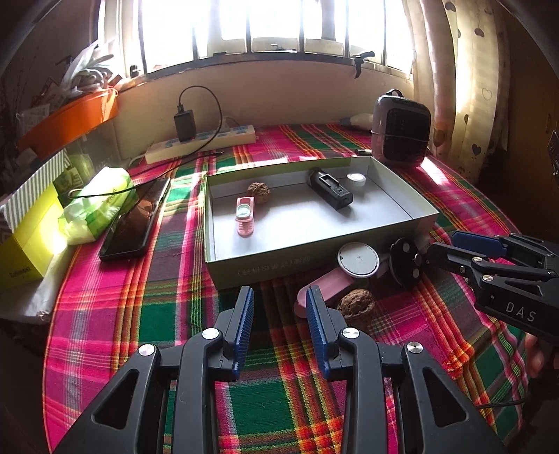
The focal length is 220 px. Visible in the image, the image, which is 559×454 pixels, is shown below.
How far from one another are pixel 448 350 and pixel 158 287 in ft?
0.86

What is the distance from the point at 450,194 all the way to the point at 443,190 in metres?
0.01

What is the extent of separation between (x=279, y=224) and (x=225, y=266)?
93mm

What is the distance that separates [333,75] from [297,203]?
0.47m

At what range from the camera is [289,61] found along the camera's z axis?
418mm

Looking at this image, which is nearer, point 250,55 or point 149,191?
point 149,191

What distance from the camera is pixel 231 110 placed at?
0.48 metres

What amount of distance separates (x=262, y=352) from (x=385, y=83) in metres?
0.74

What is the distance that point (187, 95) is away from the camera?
16.46 inches

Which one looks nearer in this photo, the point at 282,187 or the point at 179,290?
the point at 179,290

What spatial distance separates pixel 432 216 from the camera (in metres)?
0.19

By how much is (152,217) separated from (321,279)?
21.1 centimetres

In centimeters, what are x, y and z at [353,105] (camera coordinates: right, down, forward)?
(21.8, -39.1, 52.5)

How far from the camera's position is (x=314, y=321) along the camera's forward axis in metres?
0.09

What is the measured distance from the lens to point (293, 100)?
495 millimetres

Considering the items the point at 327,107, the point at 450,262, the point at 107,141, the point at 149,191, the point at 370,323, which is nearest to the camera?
the point at 450,262

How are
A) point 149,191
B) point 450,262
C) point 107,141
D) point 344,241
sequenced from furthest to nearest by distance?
point 107,141
point 149,191
point 344,241
point 450,262

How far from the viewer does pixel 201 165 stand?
358 mm

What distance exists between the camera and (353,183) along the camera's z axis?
0.27 meters

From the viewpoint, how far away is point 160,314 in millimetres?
155

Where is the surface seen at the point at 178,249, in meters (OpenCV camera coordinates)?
(-0.106, 0.013, 0.208)

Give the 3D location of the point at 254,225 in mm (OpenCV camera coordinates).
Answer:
(-27, -13, 229)

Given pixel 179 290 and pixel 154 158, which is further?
pixel 154 158
